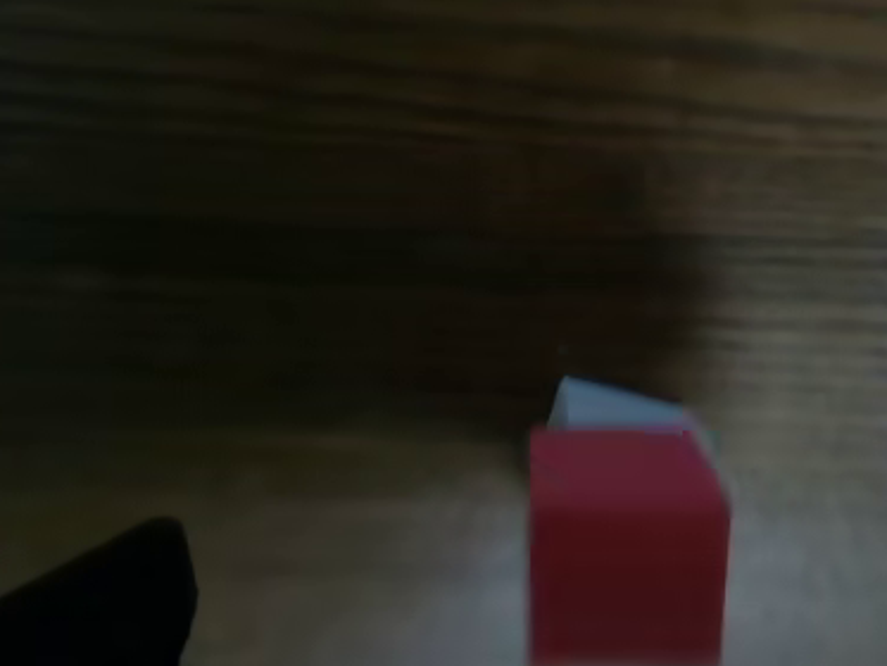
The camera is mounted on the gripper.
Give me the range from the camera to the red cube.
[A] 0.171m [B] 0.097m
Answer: B
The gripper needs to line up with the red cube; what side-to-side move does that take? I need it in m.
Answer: Right by 0.009m.
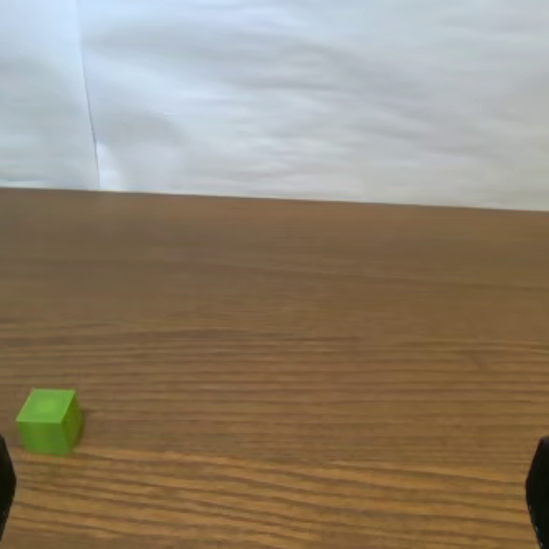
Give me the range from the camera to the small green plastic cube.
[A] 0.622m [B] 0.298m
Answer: B
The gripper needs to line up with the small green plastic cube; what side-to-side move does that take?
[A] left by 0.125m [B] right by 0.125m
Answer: A
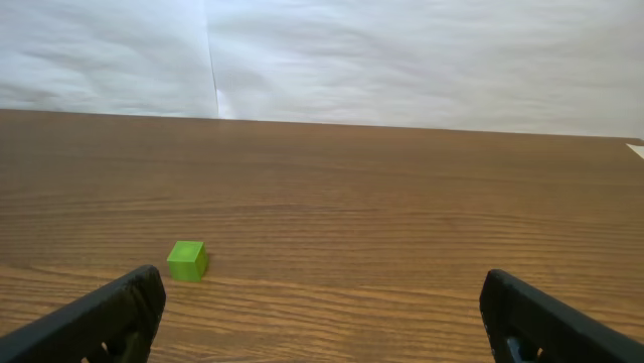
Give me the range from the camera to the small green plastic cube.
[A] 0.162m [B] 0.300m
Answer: B
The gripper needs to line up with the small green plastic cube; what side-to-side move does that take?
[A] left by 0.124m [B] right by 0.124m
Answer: A
